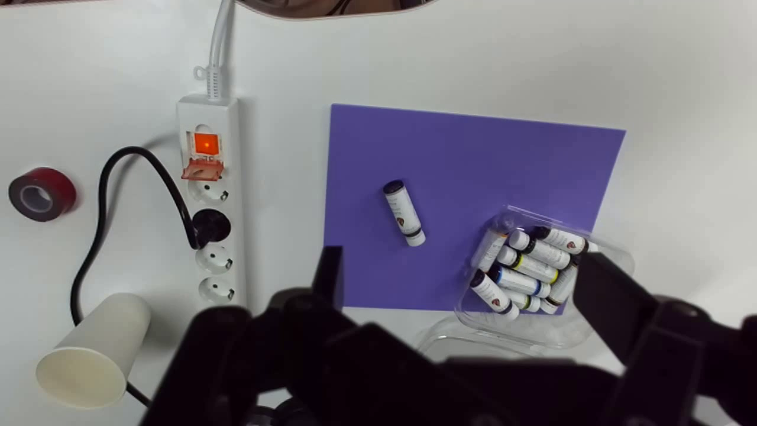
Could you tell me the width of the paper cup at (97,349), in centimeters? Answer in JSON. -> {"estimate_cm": 8.5}
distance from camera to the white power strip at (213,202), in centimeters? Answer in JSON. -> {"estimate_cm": 45.3}
